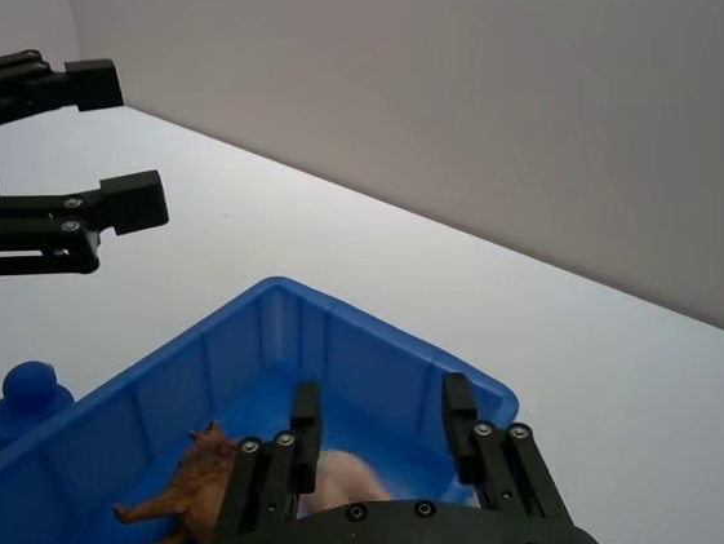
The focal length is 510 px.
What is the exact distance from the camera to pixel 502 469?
0.440ft

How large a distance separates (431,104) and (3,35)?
56.6 centimetres

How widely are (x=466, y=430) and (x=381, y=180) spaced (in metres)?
0.459

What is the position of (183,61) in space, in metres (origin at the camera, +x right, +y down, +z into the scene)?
(-0.231, -0.274, 0.655)

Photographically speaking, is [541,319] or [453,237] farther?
[453,237]

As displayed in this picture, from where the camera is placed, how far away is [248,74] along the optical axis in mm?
606

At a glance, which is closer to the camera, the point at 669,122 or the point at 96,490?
the point at 96,490

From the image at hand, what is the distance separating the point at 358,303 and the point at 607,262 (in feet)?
0.800

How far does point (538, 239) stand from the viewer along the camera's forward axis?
51.0 cm

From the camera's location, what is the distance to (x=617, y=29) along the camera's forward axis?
1.280 feet

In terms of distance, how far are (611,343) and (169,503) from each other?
0.348 metres

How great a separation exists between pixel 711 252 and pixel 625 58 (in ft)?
0.586

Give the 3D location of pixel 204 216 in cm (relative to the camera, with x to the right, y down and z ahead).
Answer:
(-16.5, -5.8, 53.3)

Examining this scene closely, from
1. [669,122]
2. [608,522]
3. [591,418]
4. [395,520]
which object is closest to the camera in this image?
[395,520]

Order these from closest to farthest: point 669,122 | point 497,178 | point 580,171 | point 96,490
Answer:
point 96,490
point 669,122
point 580,171
point 497,178

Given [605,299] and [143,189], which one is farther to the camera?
[605,299]

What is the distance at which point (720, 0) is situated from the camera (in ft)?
1.144

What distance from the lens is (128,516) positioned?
239 millimetres

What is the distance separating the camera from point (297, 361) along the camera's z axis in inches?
14.08

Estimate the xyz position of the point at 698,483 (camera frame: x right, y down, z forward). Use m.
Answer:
(0.213, 0.134, 0.317)

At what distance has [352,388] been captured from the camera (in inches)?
13.27

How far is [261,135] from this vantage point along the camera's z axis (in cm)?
64.5

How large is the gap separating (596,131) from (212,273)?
361 mm
